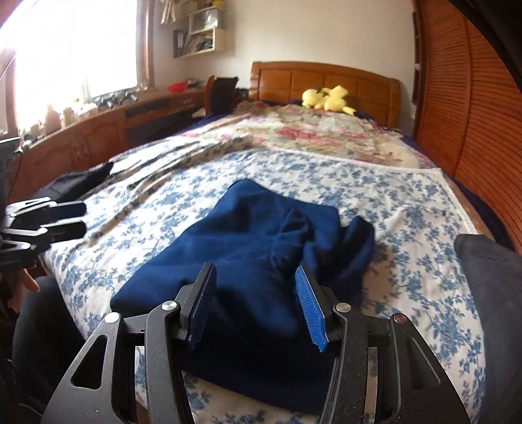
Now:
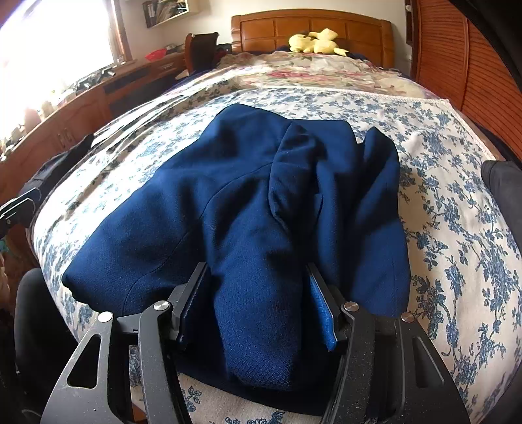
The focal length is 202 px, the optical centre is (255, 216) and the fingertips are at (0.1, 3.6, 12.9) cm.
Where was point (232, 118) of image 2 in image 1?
[246, 195]
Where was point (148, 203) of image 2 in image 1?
[177, 259]
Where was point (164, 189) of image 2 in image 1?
[191, 251]
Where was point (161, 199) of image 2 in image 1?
[187, 256]
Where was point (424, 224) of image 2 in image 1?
[386, 295]
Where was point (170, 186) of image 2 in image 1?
[195, 249]
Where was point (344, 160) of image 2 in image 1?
[328, 242]
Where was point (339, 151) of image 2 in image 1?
[325, 234]
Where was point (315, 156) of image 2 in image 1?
[305, 237]
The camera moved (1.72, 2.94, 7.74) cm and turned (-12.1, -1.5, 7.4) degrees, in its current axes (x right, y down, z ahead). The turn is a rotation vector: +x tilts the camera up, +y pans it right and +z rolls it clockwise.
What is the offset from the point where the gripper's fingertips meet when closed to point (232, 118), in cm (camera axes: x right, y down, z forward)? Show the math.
In image 1: (246, 195)
Lens distortion: too large to triangulate
Depth ~ 24.5 cm
Right of the camera ~ -3.1 cm
Down from the camera ~ -13.1 cm
Offset = (right, down, depth) - fingertips = (-3.1, -13.1, 24.5) - (0.1, 3.6, 12.9) = (-3.2, -16.7, 11.6) cm
Would the fingertips close on that exact spot? no
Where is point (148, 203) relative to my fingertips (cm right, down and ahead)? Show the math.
In image 1: (177, 259)
Lens distortion: too large to triangulate
Depth ~ 14.1 cm
Right of the camera ~ -8.3 cm
Down from the camera ~ -1.0 cm
Offset = (right, down, depth) - fingertips = (-8.3, -1.0, 14.1) - (0.1, 3.6, 12.9) = (-8.4, -4.6, 1.2) cm
Would the fingertips close on that exact spot? no
